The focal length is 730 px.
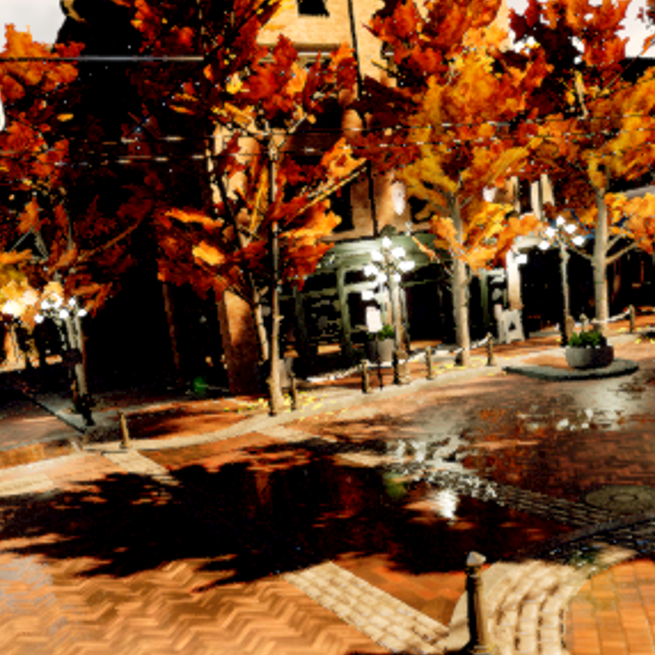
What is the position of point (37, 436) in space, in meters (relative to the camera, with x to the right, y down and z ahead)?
(-7.88, 3.01, 19.18)

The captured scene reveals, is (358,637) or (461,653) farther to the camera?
(358,637)

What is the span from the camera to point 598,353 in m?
17.3

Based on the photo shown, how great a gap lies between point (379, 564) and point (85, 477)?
7886 mm

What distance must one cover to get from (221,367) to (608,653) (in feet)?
60.0

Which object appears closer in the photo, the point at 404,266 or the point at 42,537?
the point at 42,537

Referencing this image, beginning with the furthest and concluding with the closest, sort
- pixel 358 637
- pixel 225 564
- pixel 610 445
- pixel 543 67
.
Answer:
1. pixel 543 67
2. pixel 610 445
3. pixel 225 564
4. pixel 358 637

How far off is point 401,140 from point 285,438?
10.1 meters

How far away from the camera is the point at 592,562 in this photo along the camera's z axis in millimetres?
7111

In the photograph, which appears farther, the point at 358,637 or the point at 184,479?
the point at 184,479

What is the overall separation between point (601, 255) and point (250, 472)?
50.1ft

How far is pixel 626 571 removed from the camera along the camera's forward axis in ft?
22.5

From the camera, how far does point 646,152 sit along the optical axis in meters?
22.5

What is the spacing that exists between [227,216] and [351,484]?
9.21 meters

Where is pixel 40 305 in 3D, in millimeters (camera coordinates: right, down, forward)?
(-8272, -515, 20784)

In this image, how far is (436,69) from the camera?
770 inches

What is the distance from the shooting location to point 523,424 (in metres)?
13.5

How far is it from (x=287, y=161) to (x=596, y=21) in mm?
10256

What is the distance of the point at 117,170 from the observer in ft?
96.1

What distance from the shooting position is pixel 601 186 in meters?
23.0

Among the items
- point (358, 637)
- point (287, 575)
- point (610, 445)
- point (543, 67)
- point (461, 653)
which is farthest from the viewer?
point (543, 67)

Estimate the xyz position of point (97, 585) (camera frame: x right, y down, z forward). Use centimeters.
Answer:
(-270, 302, 806)

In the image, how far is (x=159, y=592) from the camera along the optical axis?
766 centimetres
